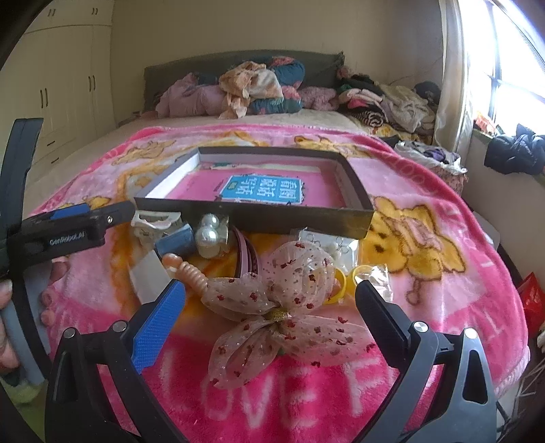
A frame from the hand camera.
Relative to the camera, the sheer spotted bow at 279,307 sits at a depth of 0.128 m.
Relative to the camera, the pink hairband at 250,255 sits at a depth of 0.193 m.
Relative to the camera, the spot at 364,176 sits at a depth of 0.390 m.
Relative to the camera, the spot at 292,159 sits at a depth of 0.408 m.
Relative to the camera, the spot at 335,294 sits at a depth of 0.167 m.
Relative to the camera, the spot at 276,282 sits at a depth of 0.132 m.
